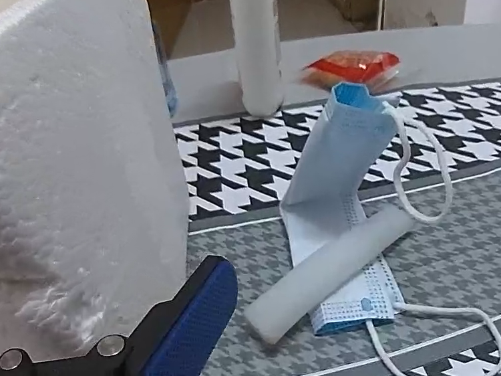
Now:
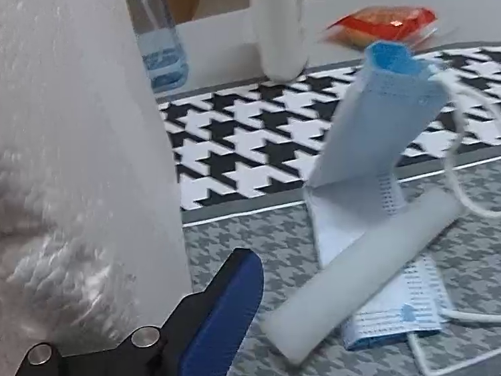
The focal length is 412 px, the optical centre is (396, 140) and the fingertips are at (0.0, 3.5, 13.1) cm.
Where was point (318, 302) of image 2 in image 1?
[290, 297]
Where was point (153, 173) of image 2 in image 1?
[165, 208]
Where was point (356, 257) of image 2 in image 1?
[321, 261]
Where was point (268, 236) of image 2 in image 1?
[250, 245]
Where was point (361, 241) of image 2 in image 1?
[325, 248]
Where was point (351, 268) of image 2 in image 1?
[317, 270]
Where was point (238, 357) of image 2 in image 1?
[221, 342]
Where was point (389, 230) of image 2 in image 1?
[350, 239]
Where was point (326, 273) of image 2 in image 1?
[295, 274]
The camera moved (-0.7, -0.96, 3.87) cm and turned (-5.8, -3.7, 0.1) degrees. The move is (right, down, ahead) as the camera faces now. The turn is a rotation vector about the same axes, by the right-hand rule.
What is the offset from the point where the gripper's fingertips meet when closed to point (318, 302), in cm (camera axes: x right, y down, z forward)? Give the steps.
Match in image 1: (290, 297)
Lens distortion: large, but it mostly cancels out here
Without the rotation = (290, 297) rotated by (5.8, 3.7, -0.1) degrees = (321, 249)
Disparity in y = 249 - 302 = -53 px
Pixels from centre = 249 - 140 = 109 px
Depth = (focal length × move down - pixels from centre × move ahead) / disparity = (412 × (-0.96) - 109 × 3.87) / (-53) = (-395.52 - 421.83) / (-53) = -817.35 / (-53) = 15.4 cm
Right of the camera ≈ -3.1 cm
Down from the camera ≈ 6.5 cm
From the fingertips = (right, down, depth) - fingertips = (-3.1, 6.5, 15.4) - (0.0, 3.5, 13.1) = (-3.1, 3.0, 2.3) cm
Between the fingers? no
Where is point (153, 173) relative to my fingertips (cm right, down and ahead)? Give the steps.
Match in image 1: (165, 208)
Lens distortion: too large to triangulate
Depth ≈ 14.7 cm
Right of the camera ≈ -10.0 cm
Down from the camera ≈ 1.4 cm
From the fingertips = (right, down, depth) - fingertips = (-10.0, 1.4, 14.7) - (0.0, 3.5, 13.1) = (-10.0, -2.1, 1.6) cm
Between the fingers? no
